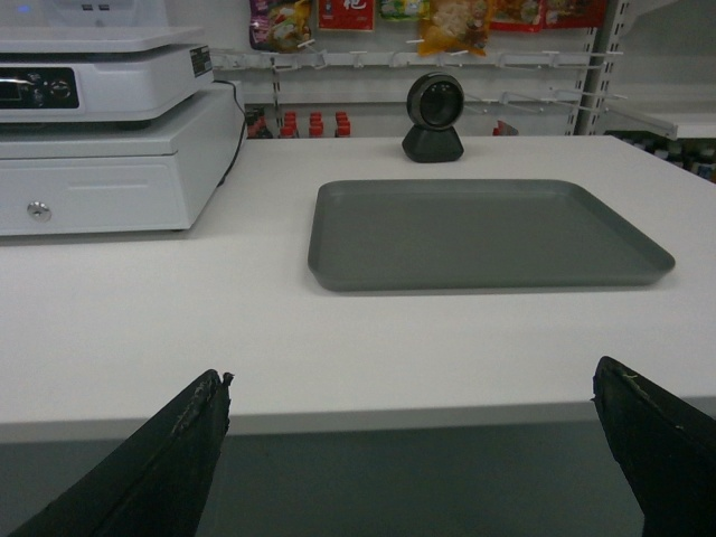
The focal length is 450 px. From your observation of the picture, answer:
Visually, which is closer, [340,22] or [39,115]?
[39,115]

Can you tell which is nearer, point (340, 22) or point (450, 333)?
point (450, 333)

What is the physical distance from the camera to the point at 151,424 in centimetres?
8.0

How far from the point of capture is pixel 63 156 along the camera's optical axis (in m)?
0.442

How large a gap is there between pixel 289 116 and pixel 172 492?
1.263m

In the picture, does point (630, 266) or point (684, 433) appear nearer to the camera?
point (684, 433)

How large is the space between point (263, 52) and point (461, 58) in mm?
549

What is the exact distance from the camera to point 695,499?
0.243 feet

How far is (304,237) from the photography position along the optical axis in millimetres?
510

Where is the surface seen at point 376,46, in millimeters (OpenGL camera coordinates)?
(27, 643, -1252)

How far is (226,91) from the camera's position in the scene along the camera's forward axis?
27.80 inches

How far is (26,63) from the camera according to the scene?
0.409m

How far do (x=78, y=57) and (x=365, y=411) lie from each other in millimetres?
419

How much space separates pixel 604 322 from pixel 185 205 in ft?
1.397

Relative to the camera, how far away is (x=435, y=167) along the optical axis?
74.0cm

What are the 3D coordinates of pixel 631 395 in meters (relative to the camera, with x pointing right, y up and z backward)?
(0.052, -0.023, -0.087)

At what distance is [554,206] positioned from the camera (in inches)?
23.06
